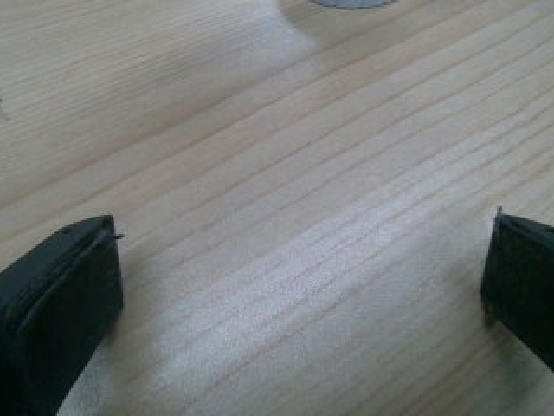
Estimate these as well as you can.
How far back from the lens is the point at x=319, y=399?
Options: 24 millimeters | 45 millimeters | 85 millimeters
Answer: 85 millimeters
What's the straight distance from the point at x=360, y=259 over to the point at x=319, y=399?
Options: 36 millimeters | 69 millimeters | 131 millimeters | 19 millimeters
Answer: 36 millimeters
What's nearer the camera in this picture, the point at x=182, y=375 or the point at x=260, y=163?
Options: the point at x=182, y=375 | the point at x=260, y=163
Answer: the point at x=182, y=375
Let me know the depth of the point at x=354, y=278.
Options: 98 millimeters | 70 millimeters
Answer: 98 millimeters
